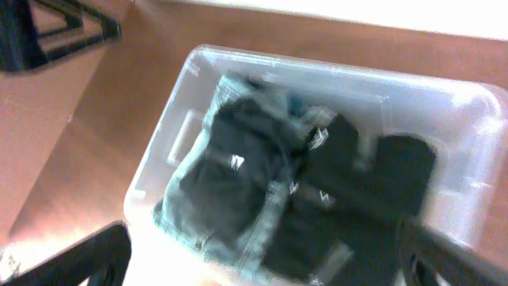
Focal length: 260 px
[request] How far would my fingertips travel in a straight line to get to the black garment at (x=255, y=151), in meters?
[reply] The fingertips are 0.214 m from the black garment at (x=255, y=151).
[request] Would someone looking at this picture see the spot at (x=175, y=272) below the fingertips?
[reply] Yes.
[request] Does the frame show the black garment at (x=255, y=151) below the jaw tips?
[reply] No.
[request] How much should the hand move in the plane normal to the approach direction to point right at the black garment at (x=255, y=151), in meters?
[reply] To center the black garment at (x=255, y=151) on the tool axis, the gripper moves 0.003 m right and 0.066 m down.
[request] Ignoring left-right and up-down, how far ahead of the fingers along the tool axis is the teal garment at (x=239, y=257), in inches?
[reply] I'd say 5.6 in.
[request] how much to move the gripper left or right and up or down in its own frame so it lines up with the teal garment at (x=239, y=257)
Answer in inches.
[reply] In gripper coordinates, pointing the fingers straight at the teal garment at (x=239, y=257) calls for a shift of 0.6 in left and 6.7 in down.
